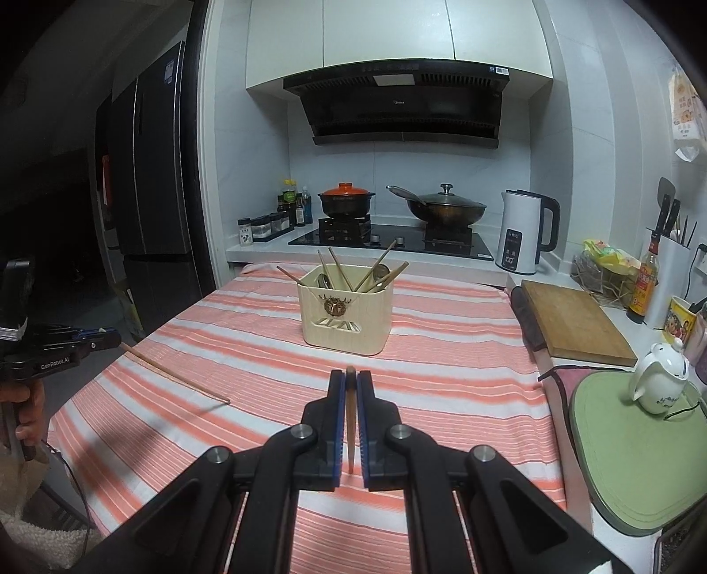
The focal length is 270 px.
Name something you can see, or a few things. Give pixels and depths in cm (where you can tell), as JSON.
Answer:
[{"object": "green mat", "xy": [632, 451]}, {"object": "chopstick", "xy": [174, 375]}, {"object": "kettle", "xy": [526, 232], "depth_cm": 64.0}, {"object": "wooden cutting board", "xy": [572, 320], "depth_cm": 41.2}, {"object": "white teapot", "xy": [663, 375]}]

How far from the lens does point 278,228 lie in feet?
3.902

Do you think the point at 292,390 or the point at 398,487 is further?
the point at 292,390

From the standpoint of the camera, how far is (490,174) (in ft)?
3.497

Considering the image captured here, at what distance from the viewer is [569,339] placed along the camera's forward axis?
0.359 metres

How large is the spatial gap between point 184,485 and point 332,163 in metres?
1.477

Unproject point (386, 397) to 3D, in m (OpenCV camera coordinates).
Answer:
(0.058, 0.140, 0.397)

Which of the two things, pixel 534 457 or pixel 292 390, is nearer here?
pixel 534 457

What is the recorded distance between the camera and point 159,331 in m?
0.577

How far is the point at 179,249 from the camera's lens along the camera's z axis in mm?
1039

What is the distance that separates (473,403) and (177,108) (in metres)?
1.358

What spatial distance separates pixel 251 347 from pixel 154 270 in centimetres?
108.6

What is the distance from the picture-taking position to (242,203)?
1.061 metres

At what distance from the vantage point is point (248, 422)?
353 millimetres

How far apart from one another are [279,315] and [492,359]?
477mm

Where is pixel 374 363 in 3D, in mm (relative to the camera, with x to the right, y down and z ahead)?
(45, 103, 476)

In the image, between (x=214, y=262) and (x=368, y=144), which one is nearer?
(x=214, y=262)

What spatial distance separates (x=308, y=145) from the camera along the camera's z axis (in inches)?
50.42
